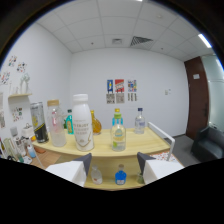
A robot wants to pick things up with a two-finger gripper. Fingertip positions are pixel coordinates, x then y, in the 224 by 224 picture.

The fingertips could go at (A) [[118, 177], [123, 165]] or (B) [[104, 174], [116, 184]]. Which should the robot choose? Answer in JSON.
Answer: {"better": "A", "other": "misses"}

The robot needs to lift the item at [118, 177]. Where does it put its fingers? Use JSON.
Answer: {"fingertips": [[112, 170], [129, 172]]}

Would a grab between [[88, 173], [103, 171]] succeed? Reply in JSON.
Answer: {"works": true}

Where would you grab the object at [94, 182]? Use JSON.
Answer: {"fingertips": [[87, 172], [103, 172]]}

